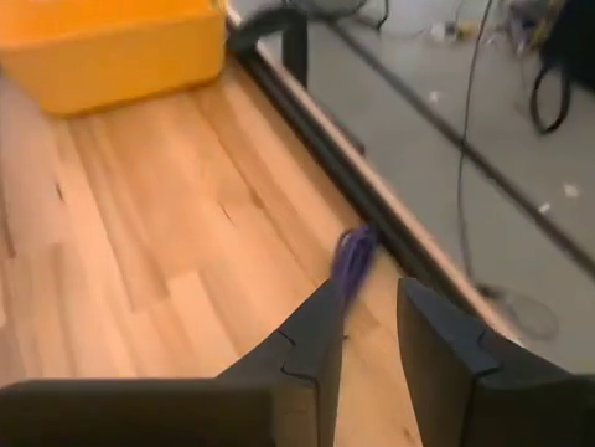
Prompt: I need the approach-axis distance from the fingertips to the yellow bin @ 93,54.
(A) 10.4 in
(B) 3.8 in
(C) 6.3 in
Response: (A)

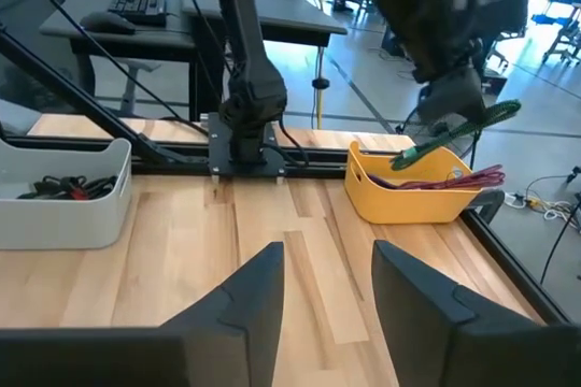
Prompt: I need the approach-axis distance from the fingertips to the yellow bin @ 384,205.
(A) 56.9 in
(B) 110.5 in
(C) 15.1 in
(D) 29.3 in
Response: (C)

